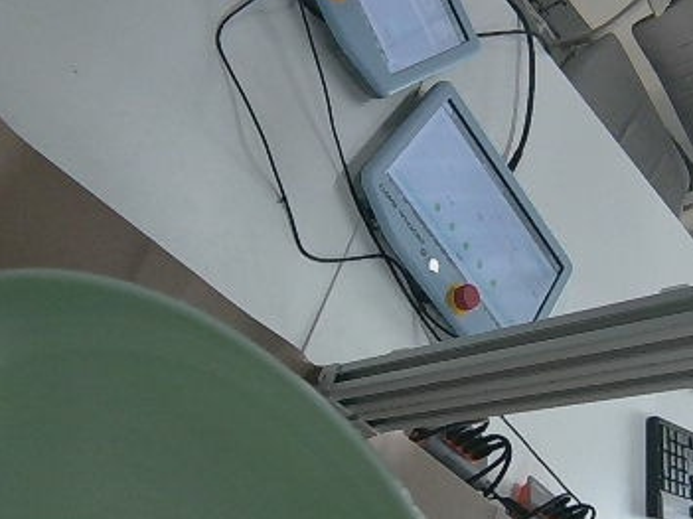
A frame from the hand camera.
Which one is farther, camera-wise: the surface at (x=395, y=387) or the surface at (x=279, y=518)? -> The surface at (x=395, y=387) is more distant.
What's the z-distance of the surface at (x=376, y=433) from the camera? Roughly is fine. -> About 72 cm from the camera.
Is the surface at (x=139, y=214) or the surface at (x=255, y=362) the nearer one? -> The surface at (x=255, y=362) is nearer the lens.
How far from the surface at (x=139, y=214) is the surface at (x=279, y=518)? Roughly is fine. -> 61 cm or so.
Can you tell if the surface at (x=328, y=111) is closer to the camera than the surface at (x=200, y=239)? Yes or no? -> No
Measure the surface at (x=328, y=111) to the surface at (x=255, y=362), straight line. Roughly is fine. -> 77 cm
